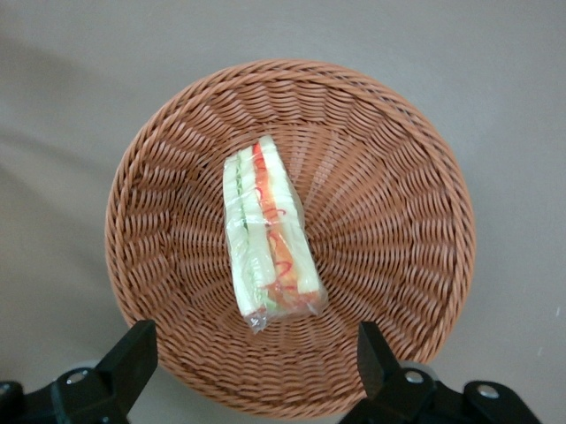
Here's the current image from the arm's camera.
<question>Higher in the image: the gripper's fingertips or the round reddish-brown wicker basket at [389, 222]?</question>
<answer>the round reddish-brown wicker basket at [389, 222]</answer>
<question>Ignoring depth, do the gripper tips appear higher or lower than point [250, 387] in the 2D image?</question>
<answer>higher</answer>
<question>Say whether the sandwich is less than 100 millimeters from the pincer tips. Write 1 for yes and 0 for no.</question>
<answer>1</answer>
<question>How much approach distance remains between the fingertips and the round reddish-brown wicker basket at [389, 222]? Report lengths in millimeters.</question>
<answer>approx. 144 millimeters</answer>
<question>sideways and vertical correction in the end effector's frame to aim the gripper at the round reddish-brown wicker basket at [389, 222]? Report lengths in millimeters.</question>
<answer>right 105 millimeters, up 24 millimeters</answer>
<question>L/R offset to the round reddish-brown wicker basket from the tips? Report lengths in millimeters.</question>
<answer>right 105 millimeters</answer>
